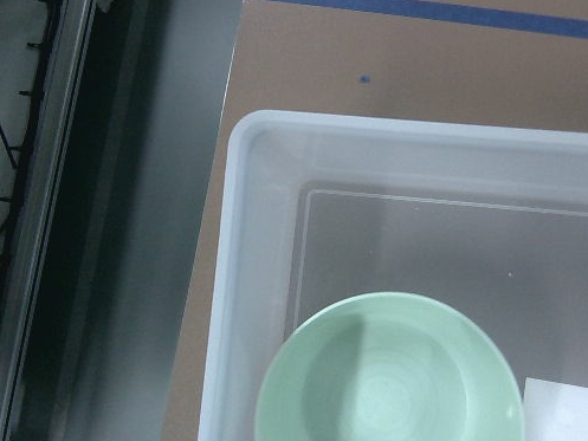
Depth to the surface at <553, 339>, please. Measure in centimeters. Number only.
27.8
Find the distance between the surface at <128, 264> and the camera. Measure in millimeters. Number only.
1194
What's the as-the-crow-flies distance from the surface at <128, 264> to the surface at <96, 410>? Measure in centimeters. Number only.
31.7
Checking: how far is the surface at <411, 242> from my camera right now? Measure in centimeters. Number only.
29.4
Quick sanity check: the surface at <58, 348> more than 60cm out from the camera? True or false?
true
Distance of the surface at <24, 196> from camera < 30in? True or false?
false
